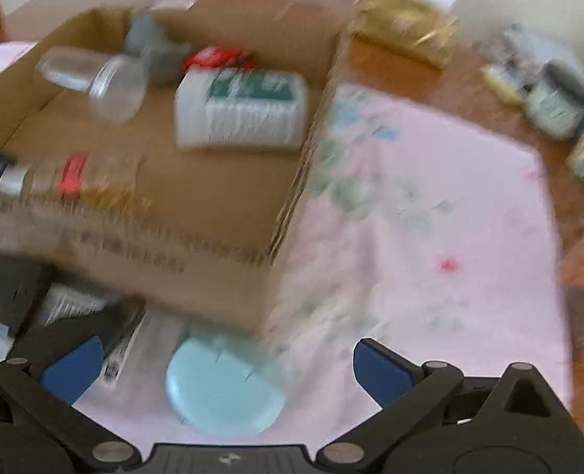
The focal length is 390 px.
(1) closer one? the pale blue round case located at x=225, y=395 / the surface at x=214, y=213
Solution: pale blue round case located at x=225, y=395
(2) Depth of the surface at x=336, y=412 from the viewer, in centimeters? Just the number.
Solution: 18.8
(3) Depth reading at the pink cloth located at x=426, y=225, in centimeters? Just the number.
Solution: 27.2
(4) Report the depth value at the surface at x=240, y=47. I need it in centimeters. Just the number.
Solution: 32.0
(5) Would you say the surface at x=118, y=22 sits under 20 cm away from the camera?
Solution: No
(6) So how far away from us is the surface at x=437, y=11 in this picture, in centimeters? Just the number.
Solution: 39.2
